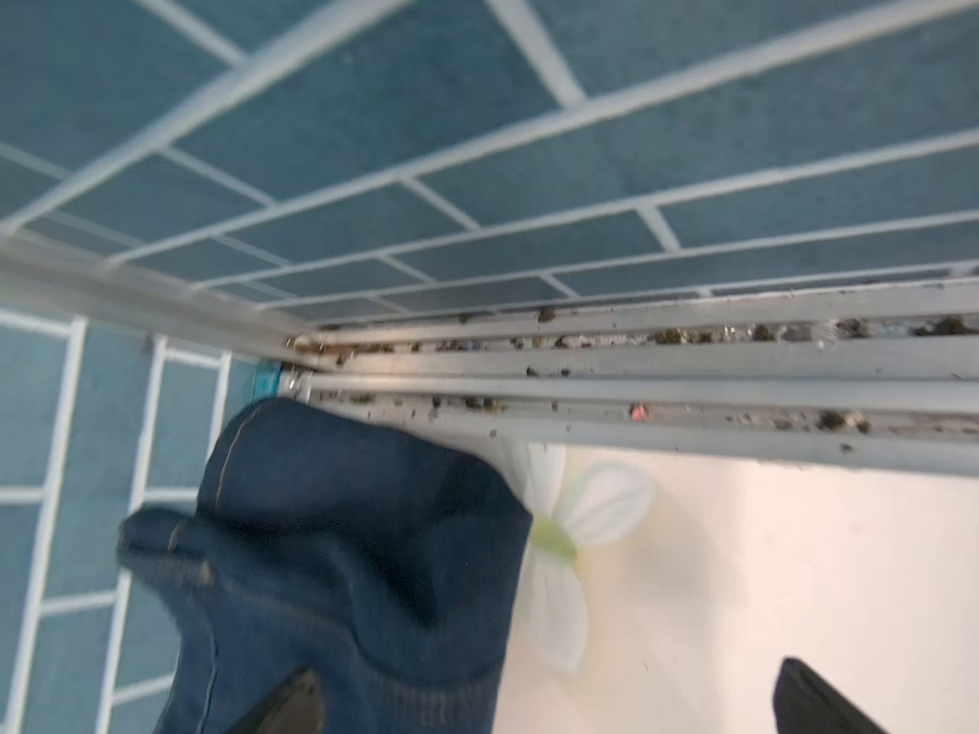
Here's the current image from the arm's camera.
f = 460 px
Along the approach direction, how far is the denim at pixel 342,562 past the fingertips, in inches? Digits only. 3.2
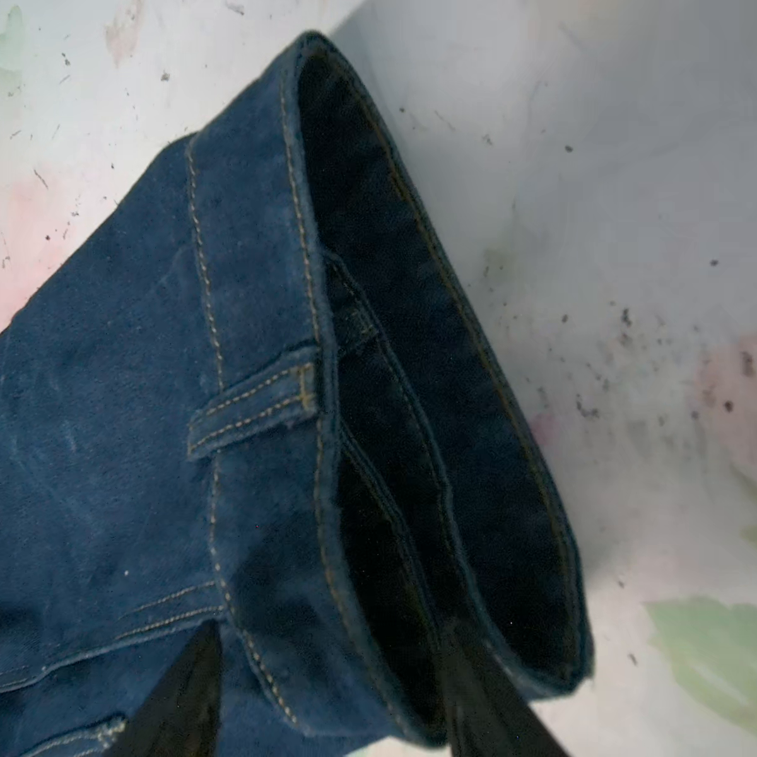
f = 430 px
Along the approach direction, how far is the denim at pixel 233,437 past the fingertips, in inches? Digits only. 1.0
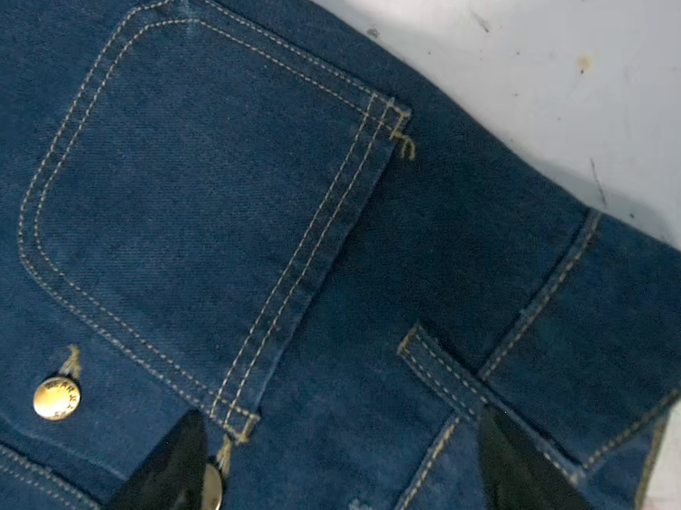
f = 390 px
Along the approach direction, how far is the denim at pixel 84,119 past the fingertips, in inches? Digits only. 3.6
